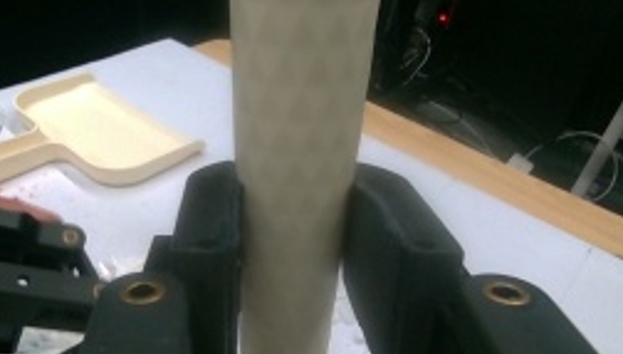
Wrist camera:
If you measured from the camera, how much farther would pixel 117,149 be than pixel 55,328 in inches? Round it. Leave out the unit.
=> 12
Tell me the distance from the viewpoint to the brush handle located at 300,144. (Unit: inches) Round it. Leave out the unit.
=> 3
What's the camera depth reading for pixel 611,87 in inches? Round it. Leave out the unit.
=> 64
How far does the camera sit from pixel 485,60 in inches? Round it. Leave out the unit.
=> 77
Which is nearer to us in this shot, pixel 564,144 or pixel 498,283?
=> pixel 498,283
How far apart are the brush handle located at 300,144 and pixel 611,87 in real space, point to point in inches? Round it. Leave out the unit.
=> 70
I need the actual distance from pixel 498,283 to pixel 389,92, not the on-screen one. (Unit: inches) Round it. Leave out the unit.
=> 78
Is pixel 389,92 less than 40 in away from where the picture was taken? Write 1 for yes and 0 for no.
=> 0
